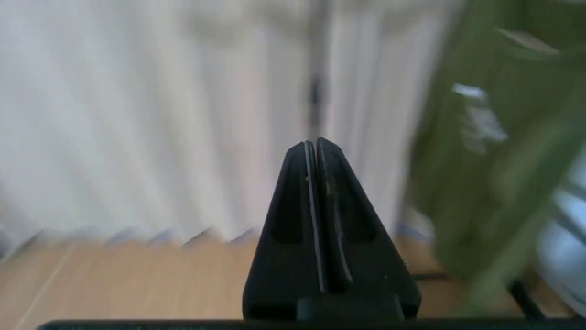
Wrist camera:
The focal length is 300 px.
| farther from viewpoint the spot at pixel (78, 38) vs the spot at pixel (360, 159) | the spot at pixel (360, 159) |
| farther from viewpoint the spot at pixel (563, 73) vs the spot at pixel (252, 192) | the spot at pixel (252, 192) |
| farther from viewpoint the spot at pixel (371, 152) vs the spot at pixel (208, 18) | the spot at pixel (371, 152) |
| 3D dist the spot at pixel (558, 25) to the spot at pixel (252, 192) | 35.3 in |
